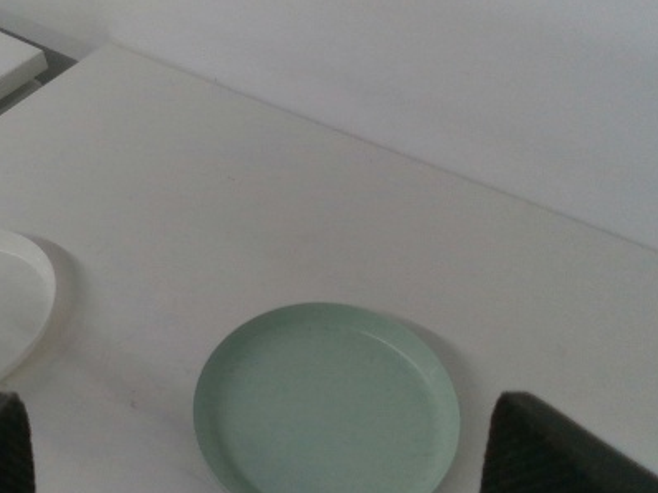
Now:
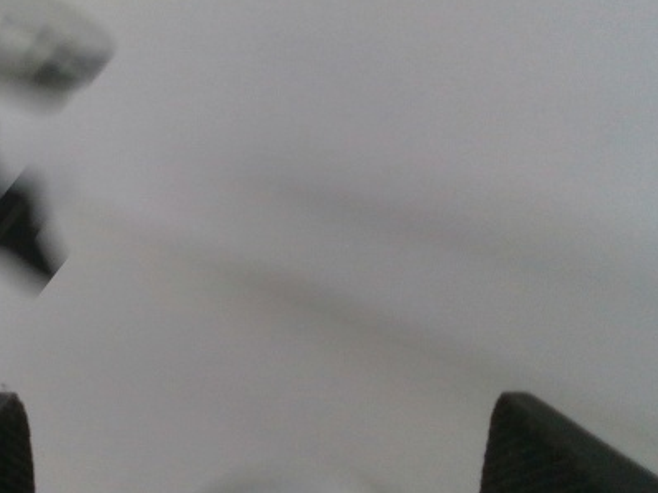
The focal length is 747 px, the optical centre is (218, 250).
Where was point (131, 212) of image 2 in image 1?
[176, 50]
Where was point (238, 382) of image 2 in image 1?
[286, 224]
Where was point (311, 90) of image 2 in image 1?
out of view
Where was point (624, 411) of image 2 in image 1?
out of view
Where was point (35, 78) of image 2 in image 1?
moved
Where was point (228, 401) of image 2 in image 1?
[275, 241]
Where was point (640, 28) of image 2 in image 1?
out of view
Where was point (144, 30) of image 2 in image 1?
out of view
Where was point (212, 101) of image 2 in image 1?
out of view
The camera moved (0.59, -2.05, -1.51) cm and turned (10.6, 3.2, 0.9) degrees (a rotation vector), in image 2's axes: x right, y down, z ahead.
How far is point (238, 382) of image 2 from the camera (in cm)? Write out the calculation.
Same point in image 1: (286, 224)
Lens distortion: small
Corrected for the turn = (286, 224) rotated by (-10.6, -3.2, -0.9) degrees = (245, 362)
Shift in y = 362 - 382 = -20 px
Pixels from centre = 362 - 250 = 112 px
Depth = (focal length * move down - pixels from centre * move ahead) / shift = (747 * (-2.05) - 112 * (-1.51)) / (-20) = (-1531.35 - (-169.12)) / (-20) = -1362.23 / (-20) = 68.1 cm
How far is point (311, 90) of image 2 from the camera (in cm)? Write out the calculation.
Same point in image 1: out of view, so can't triangulate
Depth ≈ 63.2 cm
